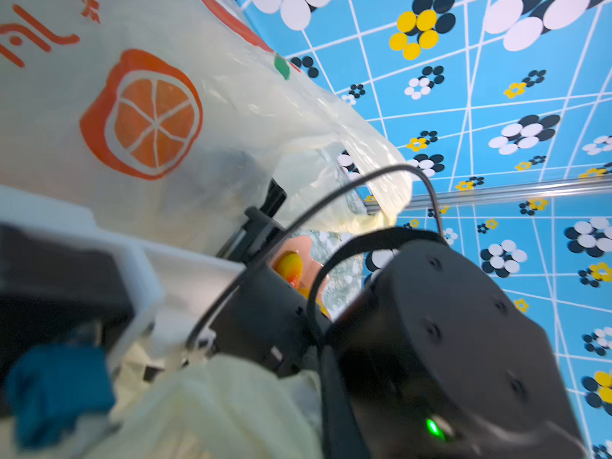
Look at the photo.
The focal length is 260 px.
front-most of the spot at pixel (x=529, y=48), the spot at pixel (x=595, y=415) ... the spot at pixel (x=529, y=48)
Distance (the spot at pixel (x=529, y=48), the spot at pixel (x=463, y=163)) ... 0.32 m
distance from camera to the spot at pixel (x=546, y=91) ... 0.49 m
depth reading for the spot at pixel (x=463, y=163) ... 0.71 m
